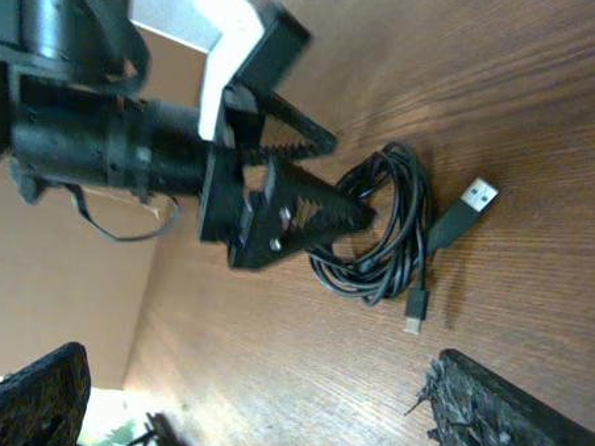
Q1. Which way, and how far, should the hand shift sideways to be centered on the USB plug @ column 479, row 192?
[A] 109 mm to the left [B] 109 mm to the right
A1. B

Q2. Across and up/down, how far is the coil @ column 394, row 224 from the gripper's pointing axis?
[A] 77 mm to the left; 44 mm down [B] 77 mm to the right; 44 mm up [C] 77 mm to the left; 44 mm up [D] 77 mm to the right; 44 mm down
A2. D

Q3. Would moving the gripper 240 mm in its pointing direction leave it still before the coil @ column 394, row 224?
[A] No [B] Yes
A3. A

